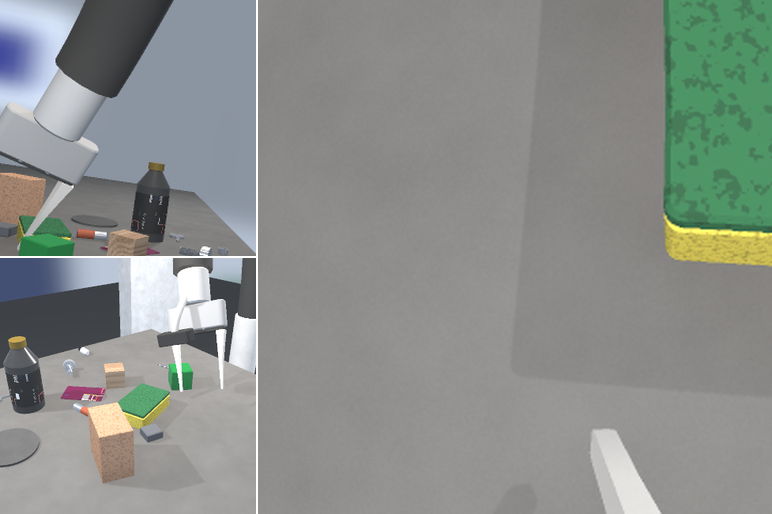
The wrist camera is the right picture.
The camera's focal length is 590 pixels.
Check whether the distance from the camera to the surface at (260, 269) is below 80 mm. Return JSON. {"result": false}
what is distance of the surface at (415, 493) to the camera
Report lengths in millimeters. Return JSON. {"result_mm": 120}
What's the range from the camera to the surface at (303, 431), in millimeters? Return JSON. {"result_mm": 130}
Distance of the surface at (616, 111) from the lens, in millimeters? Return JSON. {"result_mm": 126}
